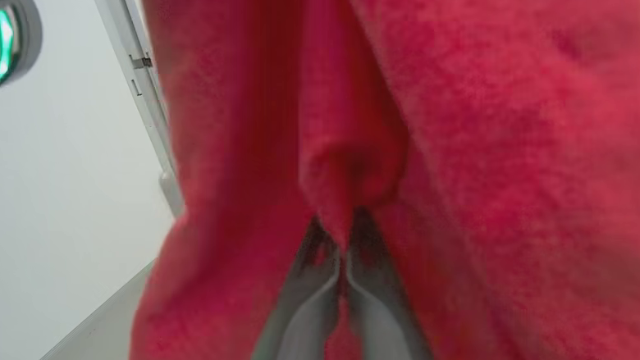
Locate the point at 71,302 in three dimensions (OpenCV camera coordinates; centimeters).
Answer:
(-47.2, 23.3, 76.2)

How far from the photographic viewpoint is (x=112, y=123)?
81.7 cm

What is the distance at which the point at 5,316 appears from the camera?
0.666 m

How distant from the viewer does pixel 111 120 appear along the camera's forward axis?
0.817m

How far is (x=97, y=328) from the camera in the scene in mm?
874

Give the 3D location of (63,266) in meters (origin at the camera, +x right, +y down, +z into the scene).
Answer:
(-0.477, 0.161, 0.746)

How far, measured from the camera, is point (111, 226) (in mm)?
829

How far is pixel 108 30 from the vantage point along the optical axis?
2.628 feet

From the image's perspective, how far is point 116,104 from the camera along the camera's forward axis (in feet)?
2.704

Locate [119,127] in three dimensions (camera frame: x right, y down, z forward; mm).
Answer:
(-414, -108, 834)

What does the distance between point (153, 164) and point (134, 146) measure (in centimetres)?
6.3

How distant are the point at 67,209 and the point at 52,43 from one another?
0.978 ft

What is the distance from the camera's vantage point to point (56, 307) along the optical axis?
0.736m

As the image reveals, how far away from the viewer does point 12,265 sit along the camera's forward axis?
0.672 meters

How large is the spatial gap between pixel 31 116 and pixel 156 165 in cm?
27.6
